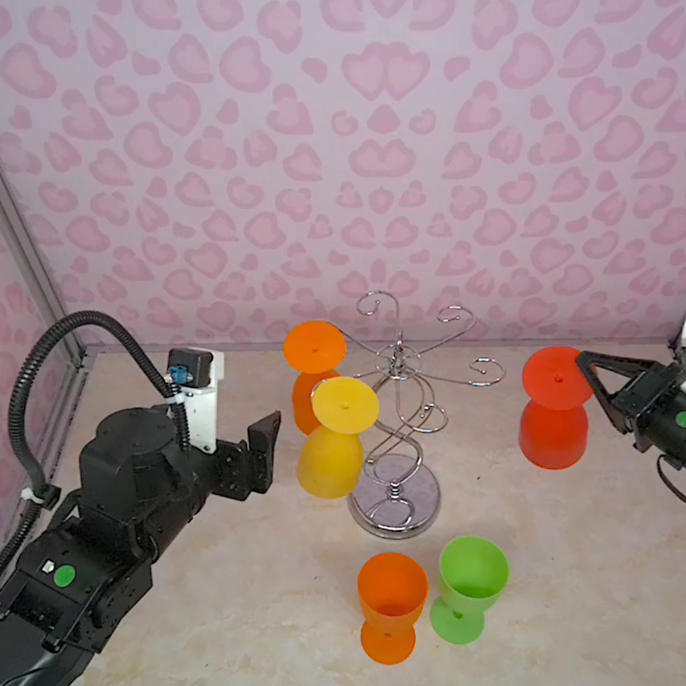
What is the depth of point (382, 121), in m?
0.93
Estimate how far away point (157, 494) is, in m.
0.48
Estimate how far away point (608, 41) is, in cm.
85.9
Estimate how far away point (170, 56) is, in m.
0.87
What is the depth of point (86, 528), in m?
0.49
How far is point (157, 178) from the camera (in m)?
1.00
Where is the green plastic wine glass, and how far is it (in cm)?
(475, 571), 82.4 cm
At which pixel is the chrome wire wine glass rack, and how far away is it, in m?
(396, 493), 0.995 m
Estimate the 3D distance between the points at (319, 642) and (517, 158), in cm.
77.4
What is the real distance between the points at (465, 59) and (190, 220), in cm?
49.2
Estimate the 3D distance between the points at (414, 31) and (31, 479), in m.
0.73
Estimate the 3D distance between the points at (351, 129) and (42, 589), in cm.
76.5
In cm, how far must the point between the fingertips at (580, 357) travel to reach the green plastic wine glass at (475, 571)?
32.0
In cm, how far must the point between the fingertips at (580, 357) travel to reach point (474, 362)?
12.2
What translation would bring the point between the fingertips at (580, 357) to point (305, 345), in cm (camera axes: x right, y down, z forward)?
-29.4, -2.2, 10.9
